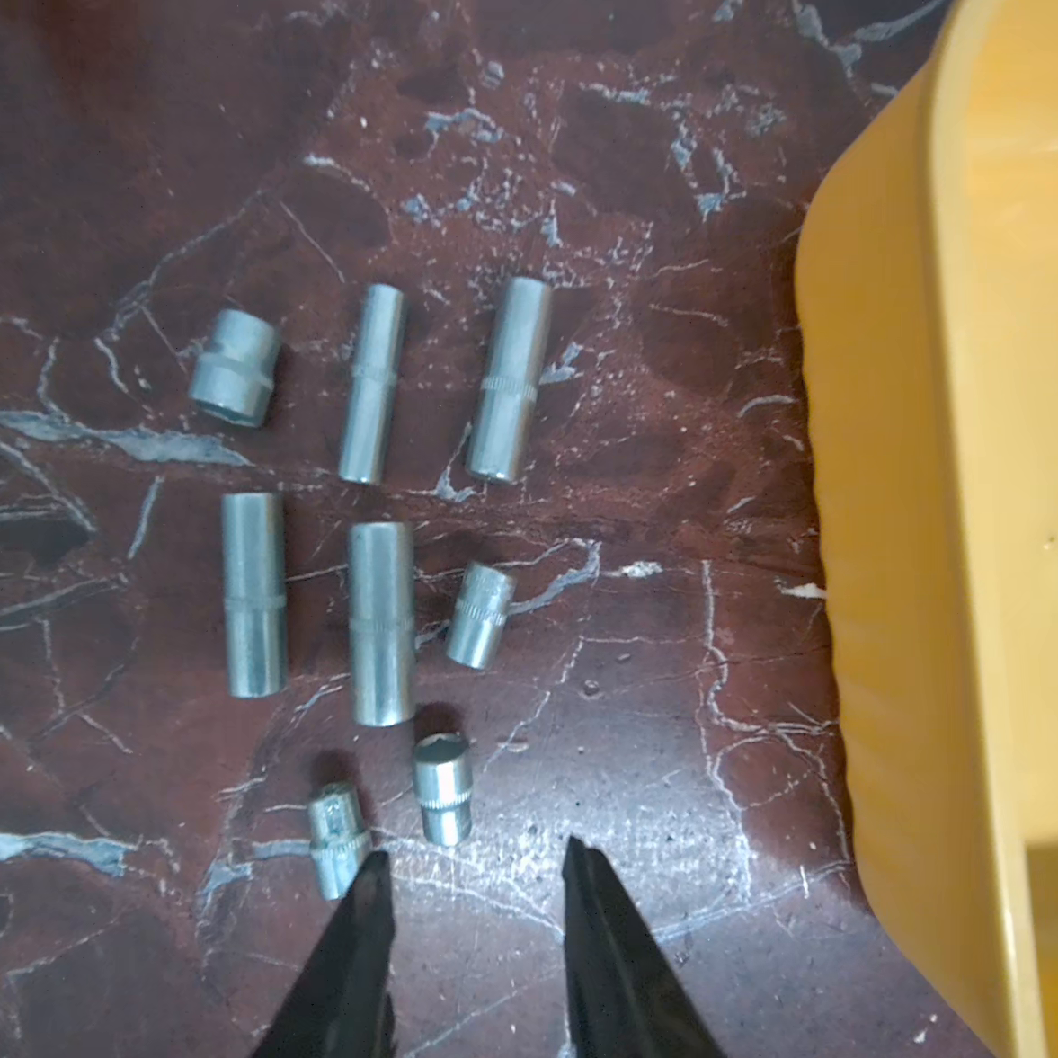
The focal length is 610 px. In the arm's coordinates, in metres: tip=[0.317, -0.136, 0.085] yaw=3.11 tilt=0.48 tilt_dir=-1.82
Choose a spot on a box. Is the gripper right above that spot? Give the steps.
Box: pixel (928, 462)
Where the gripper would land: (456, 738)
Error right in the image ≈ 0.086 m
Error up in the image ≈ 0.063 m
Image right, in the arm's axes = (cos(yaw), sin(yaw)) = (cos(3.11), sin(3.11)) = (-1.000, 0.032)
Image up, in the arm's axes = (-sin(yaw), cos(yaw)) = (-0.032, -1.000)
Move = error right · image right + error up · image up = 0.086 · (-1.000, 0.032) + 0.063 · (-0.032, -1.000) = (-0.088, -0.060) m
New position = tip + move = (0.317, -0.136) + (-0.088, -0.060) = (0.229, -0.196) m
Distance to move = √((-0.088)² + (-0.060)²) = 0.107 m
Lined up (within 0.02 m)? 0.107 ≥ 0.02, so no
